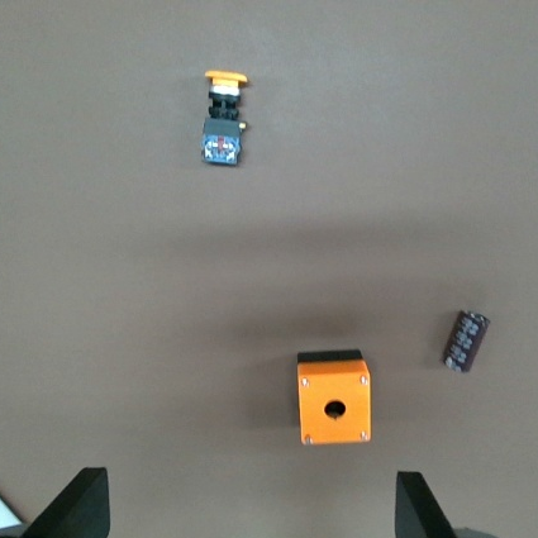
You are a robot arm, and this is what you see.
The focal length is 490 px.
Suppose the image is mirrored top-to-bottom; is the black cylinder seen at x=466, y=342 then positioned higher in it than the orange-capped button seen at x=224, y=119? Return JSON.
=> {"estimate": "yes"}
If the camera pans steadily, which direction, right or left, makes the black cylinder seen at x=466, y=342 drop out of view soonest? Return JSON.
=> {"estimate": "left"}
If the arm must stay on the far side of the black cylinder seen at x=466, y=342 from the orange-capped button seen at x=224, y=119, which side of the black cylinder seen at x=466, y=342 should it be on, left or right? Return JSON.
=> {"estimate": "right"}
